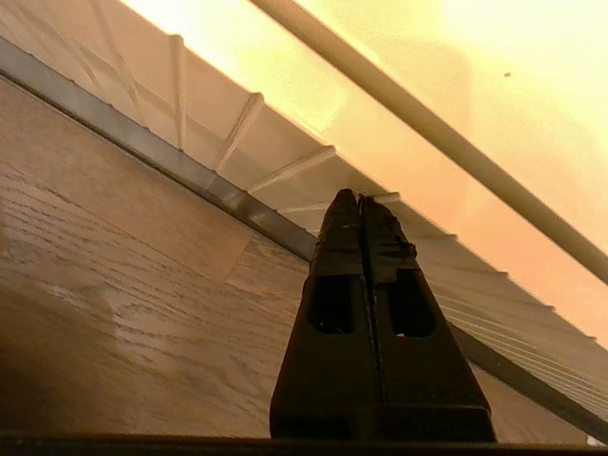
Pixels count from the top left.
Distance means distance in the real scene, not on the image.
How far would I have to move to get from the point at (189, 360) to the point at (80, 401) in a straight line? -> 12.5 cm
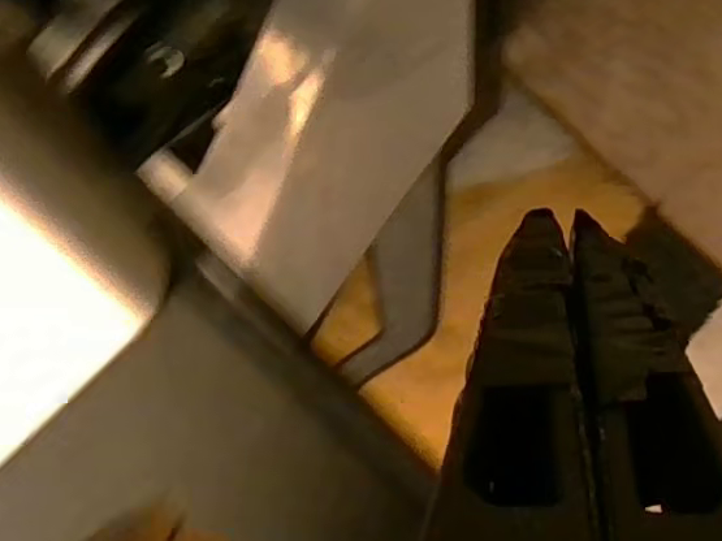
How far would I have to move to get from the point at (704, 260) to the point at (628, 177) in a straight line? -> 8.5 cm
